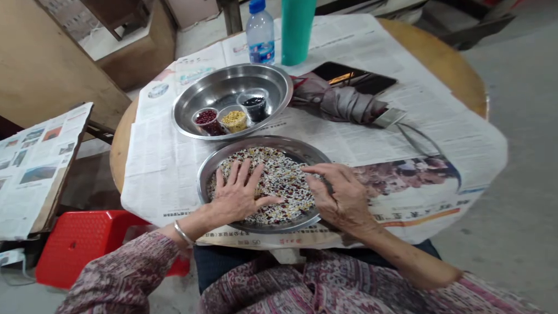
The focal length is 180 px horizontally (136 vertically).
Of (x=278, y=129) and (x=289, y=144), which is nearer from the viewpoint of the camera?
(x=289, y=144)

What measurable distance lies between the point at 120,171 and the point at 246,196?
0.411 metres

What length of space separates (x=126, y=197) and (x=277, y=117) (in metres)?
0.471

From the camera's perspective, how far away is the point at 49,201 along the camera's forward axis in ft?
1.246

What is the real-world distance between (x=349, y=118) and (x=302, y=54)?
10.68 inches

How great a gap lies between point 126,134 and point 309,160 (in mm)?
564

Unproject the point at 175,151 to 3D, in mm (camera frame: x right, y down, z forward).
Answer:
(-264, -24, 417)

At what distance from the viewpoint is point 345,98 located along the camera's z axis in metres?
0.416

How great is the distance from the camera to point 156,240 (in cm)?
19.1

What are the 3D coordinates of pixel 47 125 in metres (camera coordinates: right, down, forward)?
(-1.343, -0.293, 0.638)

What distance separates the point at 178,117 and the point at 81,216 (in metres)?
0.584

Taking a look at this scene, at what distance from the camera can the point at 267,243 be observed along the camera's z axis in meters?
0.316

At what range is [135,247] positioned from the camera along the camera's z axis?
0.172 meters

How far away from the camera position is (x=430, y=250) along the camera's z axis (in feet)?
1.347

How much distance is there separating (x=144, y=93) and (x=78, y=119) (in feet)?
1.761

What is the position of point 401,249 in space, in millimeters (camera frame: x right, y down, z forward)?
(145, 160, 298)

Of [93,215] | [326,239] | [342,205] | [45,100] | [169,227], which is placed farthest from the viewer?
[45,100]

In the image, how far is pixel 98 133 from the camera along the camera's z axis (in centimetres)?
87.0

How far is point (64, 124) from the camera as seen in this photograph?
62.6 cm

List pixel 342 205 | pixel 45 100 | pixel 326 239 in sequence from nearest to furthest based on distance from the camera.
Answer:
pixel 342 205 → pixel 326 239 → pixel 45 100

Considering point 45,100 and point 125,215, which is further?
point 45,100

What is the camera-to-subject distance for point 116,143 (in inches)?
17.73
